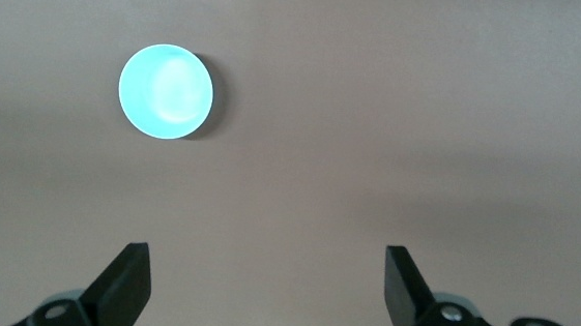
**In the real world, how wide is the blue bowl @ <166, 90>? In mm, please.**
My estimate is 118 mm.

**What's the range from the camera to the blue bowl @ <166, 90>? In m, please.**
Looks like 0.538 m.

